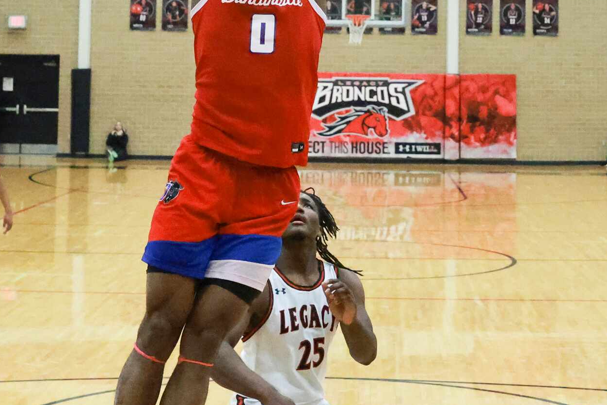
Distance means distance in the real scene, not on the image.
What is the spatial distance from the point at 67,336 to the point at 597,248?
6.47 meters

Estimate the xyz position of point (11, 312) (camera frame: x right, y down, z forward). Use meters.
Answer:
(-2.23, 0.84, 8.42)

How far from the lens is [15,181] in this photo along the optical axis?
18.0 metres

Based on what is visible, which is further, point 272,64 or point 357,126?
point 357,126

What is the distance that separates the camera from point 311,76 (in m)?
3.37

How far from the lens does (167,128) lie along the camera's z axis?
2221cm

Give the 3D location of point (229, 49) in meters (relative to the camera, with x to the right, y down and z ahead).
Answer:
(-0.22, -0.45, 3.25)

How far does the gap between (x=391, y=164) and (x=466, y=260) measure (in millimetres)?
11318

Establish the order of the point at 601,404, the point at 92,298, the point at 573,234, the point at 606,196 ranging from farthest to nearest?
the point at 606,196
the point at 573,234
the point at 92,298
the point at 601,404

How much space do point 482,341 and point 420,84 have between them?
14667mm

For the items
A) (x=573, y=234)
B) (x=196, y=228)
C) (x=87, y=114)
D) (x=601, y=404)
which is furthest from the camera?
(x=87, y=114)

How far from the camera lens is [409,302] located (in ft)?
29.6

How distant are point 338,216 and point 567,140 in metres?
9.49

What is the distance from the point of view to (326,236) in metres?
4.18

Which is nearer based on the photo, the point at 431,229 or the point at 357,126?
the point at 431,229

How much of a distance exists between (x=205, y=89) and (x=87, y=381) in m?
3.62

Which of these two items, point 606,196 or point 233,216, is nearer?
point 233,216

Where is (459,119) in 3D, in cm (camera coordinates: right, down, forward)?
(308, -165, 2215)

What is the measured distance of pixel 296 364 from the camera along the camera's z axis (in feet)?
12.2

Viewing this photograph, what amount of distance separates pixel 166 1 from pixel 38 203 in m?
7.98

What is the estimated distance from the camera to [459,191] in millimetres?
17585

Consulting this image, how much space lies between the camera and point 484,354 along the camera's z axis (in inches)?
290

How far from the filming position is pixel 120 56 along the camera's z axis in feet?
71.8
